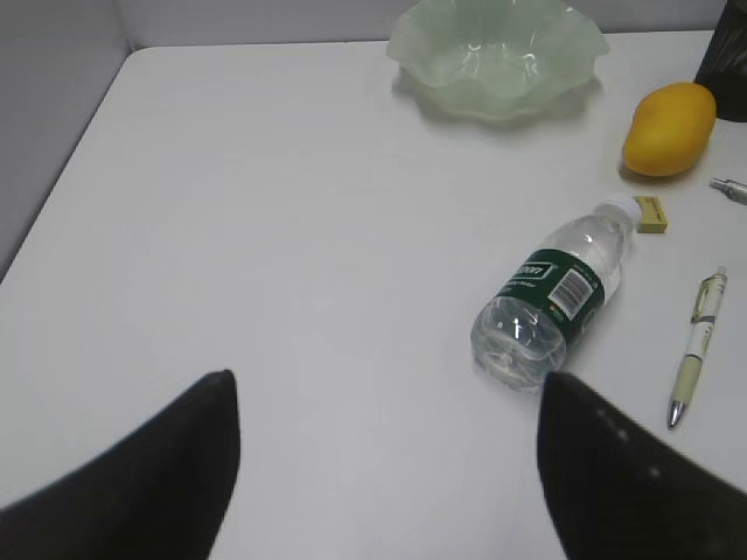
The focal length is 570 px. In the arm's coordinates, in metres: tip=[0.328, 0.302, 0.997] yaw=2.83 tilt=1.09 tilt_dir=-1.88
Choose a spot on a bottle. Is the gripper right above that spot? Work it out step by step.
Bottle: pixel (525, 331)
Going straight down, the gripper lands: below the image
Offset right in the image ~ 0.088 m
Offset up in the image ~ 0.145 m
Image right, in the arm's axes = (cos(yaw), sin(yaw)) = (cos(2.83), sin(2.83)) = (-0.952, 0.307)
Image up, in the arm's axes = (-sin(yaw), cos(yaw)) = (-0.307, -0.952)
Move = offset right * image right + offset up * image up = 0.088 * (-0.952, 0.307) + 0.145 * (-0.307, -0.952) = (-0.128, -0.111) m
Goal = tip + move = (0.328, 0.302) + (-0.128, -0.111) = (0.200, 0.191) m
Length of the move = sqrt((-0.128)**2 + (-0.111)**2) = 0.169 m
Lined up (within 0.02 m)? 0.169 >= 0.02, so no
